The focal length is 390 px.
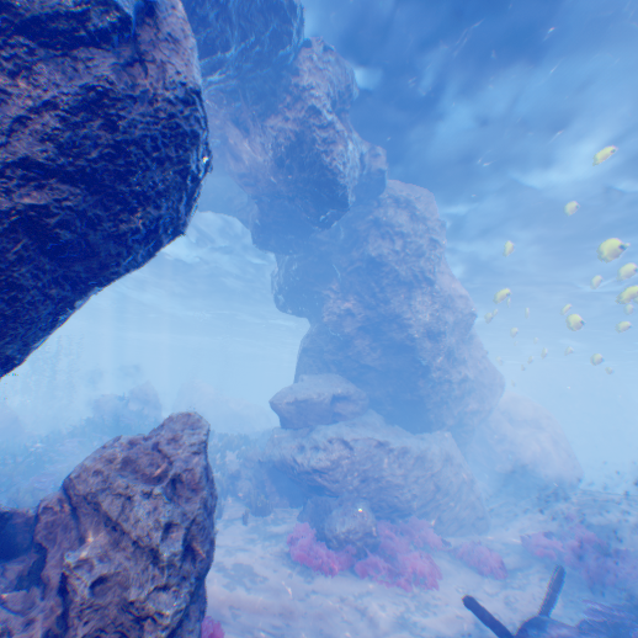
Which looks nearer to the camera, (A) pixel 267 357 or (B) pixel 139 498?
(B) pixel 139 498

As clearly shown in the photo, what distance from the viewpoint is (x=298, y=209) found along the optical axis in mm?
12793

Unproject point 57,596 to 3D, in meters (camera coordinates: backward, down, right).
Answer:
(-4.07, 3.13, -2.95)

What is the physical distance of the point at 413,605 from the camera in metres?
9.39

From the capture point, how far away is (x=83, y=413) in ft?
124

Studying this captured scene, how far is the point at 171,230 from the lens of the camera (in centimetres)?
548

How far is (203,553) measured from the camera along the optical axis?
4.83 metres

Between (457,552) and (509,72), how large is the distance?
13.7 m

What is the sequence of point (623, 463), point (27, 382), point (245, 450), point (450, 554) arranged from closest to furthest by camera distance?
point (450, 554) < point (245, 450) < point (27, 382) < point (623, 463)

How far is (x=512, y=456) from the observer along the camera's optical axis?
21.5 m

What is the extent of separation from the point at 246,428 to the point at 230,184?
20.3 m

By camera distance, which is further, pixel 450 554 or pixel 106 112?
pixel 450 554

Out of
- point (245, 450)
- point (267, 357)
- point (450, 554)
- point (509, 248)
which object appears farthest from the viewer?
point (267, 357)

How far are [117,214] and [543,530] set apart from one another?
1585 cm

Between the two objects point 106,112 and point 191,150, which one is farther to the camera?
point 191,150

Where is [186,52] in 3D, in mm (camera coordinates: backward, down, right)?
(-4863, -3209, -1620)

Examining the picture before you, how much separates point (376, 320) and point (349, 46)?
8.83m

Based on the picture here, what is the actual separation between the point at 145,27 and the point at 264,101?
5661mm

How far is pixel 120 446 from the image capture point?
494cm

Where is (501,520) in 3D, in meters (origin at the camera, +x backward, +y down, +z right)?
(-15.52, 7.93, 7.11)

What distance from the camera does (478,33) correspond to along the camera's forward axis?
971 centimetres

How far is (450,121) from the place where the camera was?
12.4 m

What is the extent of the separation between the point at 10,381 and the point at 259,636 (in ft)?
211
